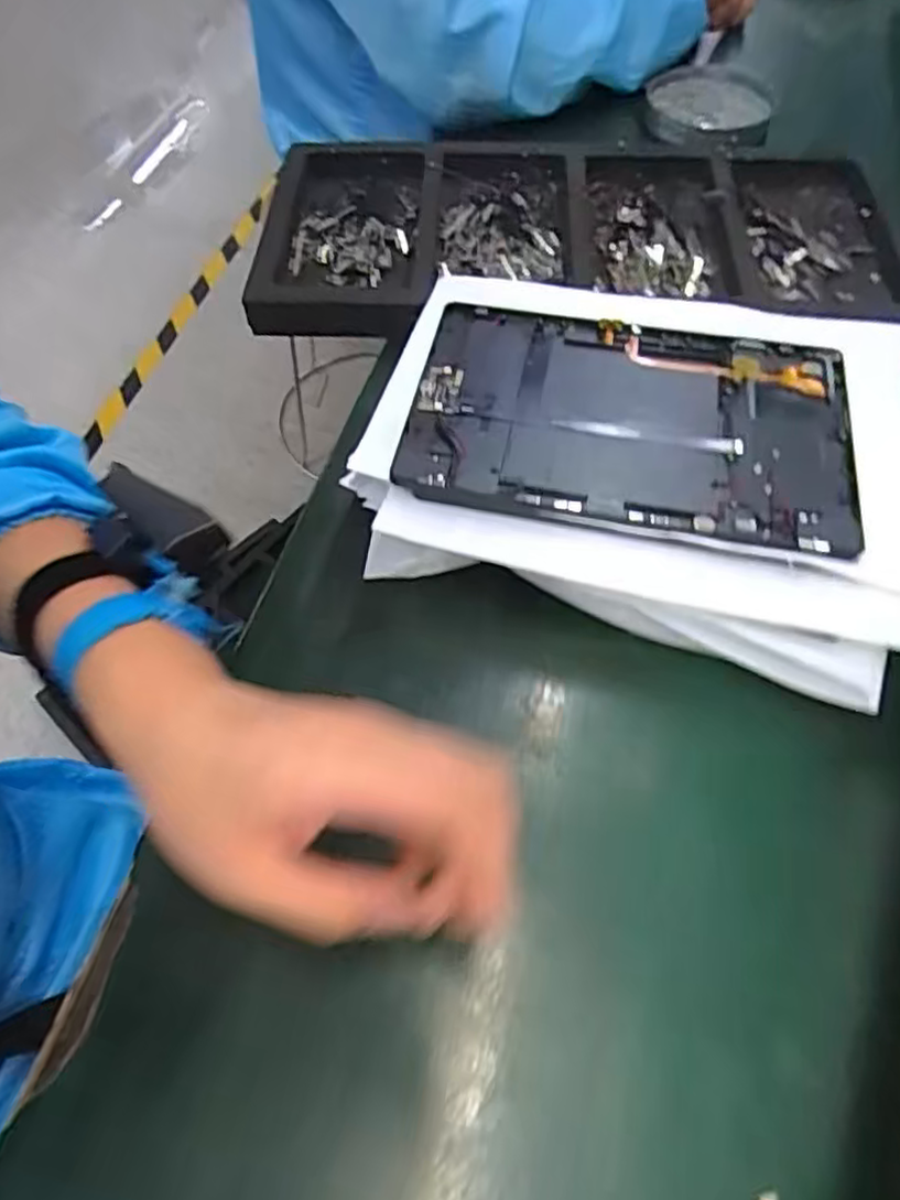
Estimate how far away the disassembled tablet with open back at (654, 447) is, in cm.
41.1
